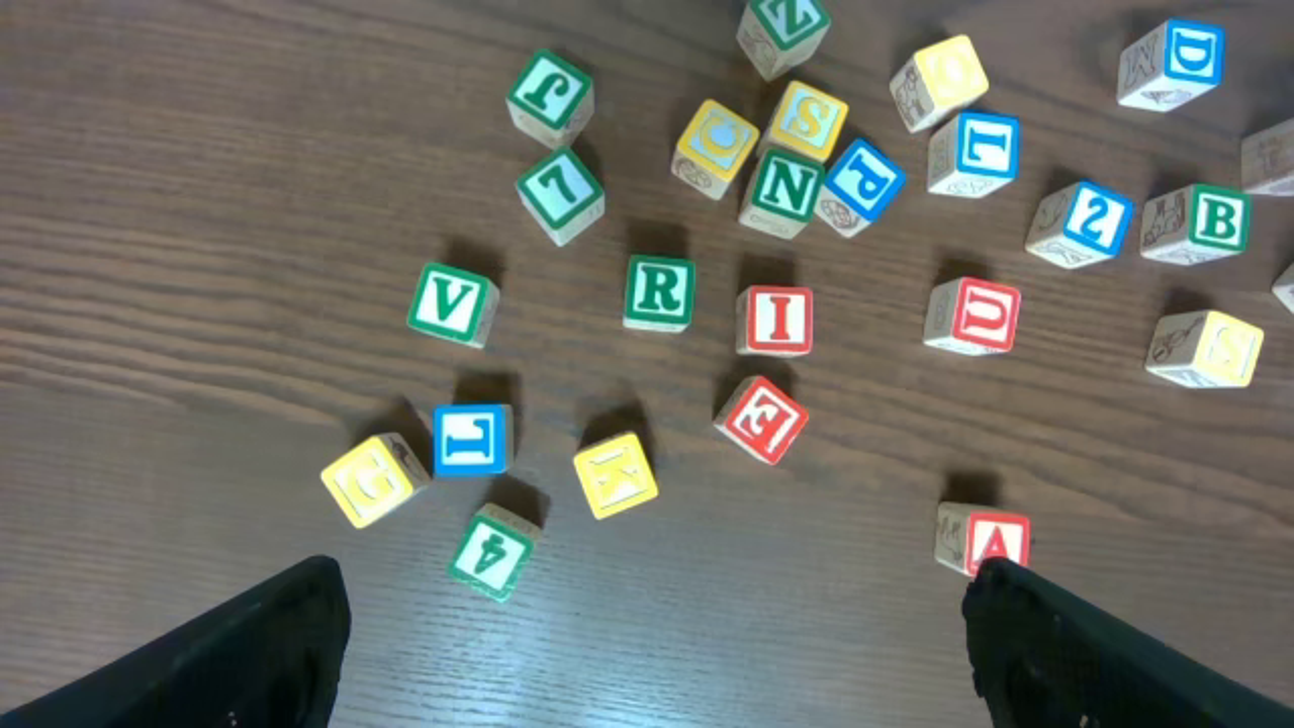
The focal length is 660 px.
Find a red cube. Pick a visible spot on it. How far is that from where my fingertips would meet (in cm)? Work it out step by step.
Where the fingertips would meet: pixel (645, 597), depth ≈ 9.5 cm
Red cube: pixel (763, 419), depth ≈ 29.7 cm
Forward = object depth − fingertip depth = 29.7 − 9.5 = 20.2 cm
Right of the fingertips ≈ 5.1 cm
Down from the fingertips ≈ -0.9 cm
Distance = √(forward² + right² + down²) = √(20.2² + 5.1² + (-0.9)²) = 20.9 cm
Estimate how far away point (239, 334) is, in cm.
31.3
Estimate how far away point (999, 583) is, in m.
0.088
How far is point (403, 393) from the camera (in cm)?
31.6
